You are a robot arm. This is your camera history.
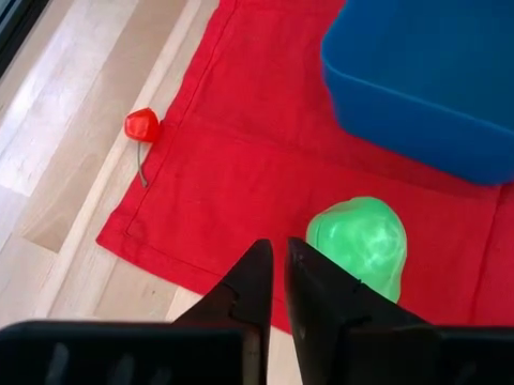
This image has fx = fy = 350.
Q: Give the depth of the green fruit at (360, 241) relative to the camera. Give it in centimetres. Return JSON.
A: {"result_cm": 16.5}
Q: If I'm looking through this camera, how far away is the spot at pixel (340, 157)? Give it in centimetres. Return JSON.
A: {"result_cm": 22.5}
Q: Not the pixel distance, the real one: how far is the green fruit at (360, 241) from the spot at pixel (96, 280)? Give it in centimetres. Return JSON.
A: {"result_cm": 16.6}
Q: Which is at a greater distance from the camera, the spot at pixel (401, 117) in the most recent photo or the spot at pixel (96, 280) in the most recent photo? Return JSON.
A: {"result": "spot at pixel (96, 280) in the most recent photo"}
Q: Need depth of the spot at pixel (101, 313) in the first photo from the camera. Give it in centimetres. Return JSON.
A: {"result_cm": 21.0}
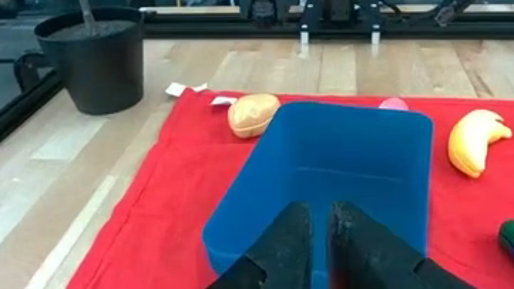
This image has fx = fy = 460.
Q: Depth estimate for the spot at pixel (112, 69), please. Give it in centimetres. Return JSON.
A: {"result_cm": 51.4}
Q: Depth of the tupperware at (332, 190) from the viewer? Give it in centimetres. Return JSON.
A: {"result_cm": 39.5}
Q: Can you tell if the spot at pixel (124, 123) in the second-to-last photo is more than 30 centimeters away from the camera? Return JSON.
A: {"result": false}
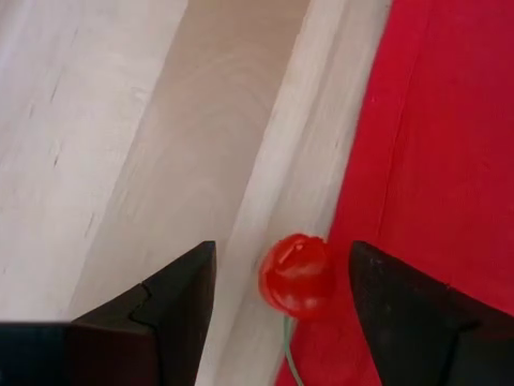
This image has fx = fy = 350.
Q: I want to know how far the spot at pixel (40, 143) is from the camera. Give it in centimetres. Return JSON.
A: {"result_cm": 13.1}
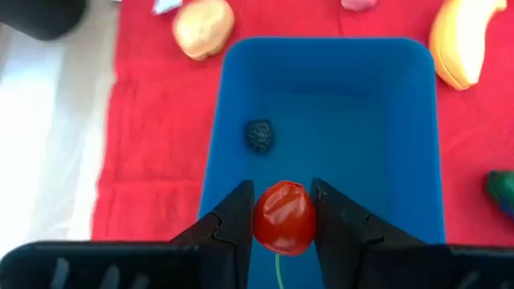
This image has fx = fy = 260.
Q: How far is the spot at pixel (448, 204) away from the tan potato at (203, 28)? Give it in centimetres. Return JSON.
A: {"result_cm": 23.7}
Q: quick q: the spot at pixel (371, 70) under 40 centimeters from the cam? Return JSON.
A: {"result": true}
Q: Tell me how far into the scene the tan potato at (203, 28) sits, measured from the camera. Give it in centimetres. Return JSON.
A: {"result_cm": 22.6}
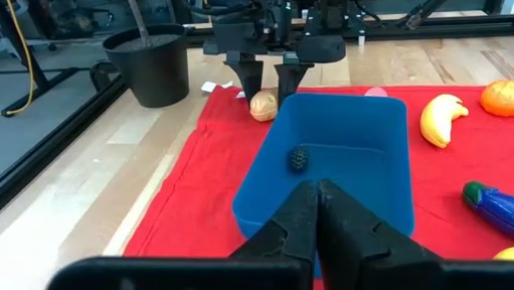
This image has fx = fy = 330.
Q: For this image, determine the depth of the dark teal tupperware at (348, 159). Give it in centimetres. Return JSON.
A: {"result_cm": 35.8}
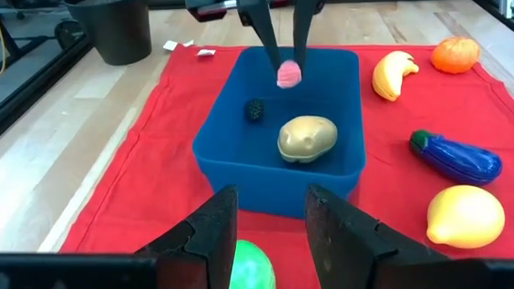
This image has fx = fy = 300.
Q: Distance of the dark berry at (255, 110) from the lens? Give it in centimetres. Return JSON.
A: {"result_cm": 33.4}
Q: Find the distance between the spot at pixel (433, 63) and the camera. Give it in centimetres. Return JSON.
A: {"result_cm": 40.4}
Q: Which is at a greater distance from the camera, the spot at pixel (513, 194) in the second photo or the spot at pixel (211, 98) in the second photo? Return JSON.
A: {"result": "spot at pixel (211, 98) in the second photo"}
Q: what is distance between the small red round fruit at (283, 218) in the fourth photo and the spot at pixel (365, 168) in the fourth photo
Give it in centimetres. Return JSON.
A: {"result_cm": 13.3}
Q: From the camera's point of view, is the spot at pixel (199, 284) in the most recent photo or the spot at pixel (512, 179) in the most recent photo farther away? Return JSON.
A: {"result": "spot at pixel (512, 179) in the most recent photo"}
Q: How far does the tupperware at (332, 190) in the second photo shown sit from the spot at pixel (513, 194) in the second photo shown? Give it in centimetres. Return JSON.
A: {"result_cm": 14.9}
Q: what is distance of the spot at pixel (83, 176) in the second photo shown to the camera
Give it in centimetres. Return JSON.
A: {"result_cm": 44.3}
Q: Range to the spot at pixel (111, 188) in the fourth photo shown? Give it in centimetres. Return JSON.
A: {"result_cm": 22.6}
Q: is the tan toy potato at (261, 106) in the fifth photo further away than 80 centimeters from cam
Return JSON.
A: {"result": false}
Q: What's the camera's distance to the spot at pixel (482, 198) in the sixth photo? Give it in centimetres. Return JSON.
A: {"result_cm": 21.0}
